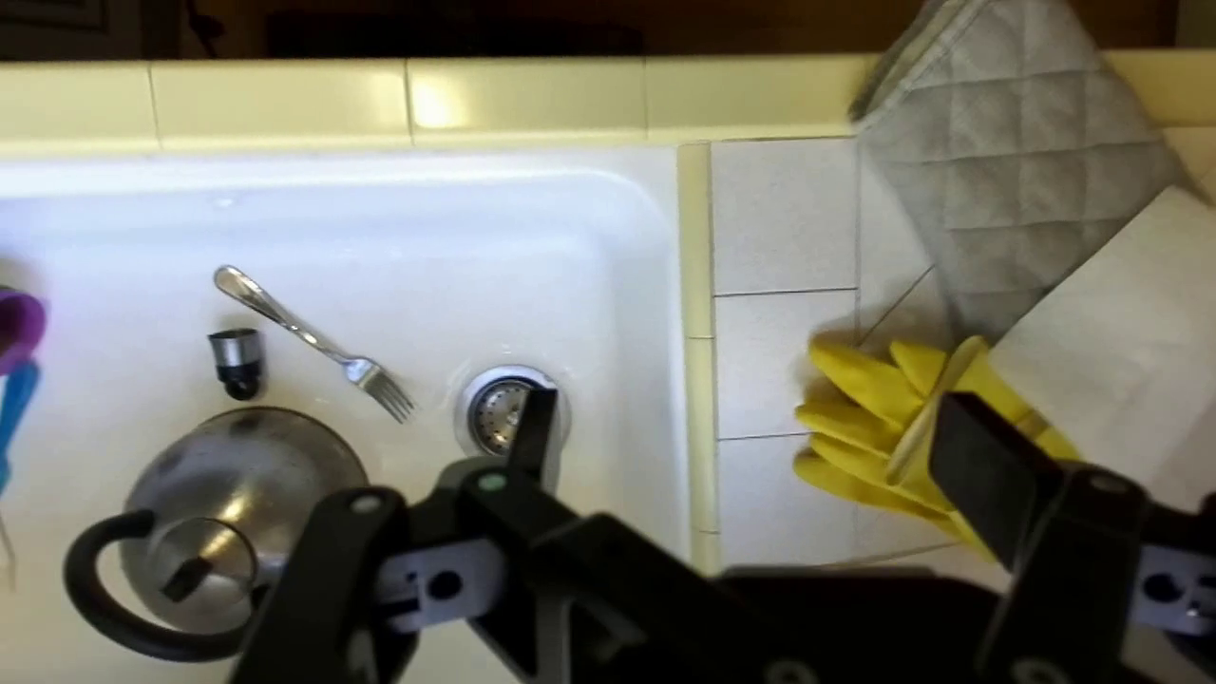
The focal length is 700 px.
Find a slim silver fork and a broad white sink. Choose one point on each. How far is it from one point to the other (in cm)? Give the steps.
Slim silver fork: at (306, 332), depth ≈ 63.6 cm
Broad white sink: at (379, 228), depth ≈ 61.7 cm
Offset across the image ≈ 11.7 cm
Depth offset = 63.6 - 61.7 = 1.9 cm
Distance = sqrt(offset across the image^2 + depth offset^2) = sqrt(11.7^2 + 1.9^2) = 11.9 cm
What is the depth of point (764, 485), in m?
0.48
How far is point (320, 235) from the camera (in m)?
0.62
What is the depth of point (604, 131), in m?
0.42
